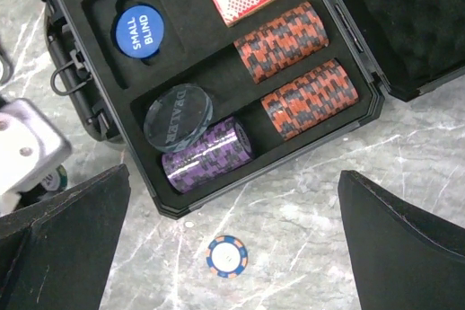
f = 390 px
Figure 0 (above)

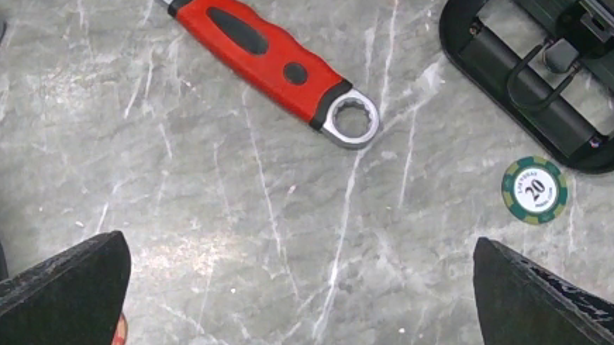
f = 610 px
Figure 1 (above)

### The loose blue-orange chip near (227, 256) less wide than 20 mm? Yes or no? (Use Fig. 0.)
No.

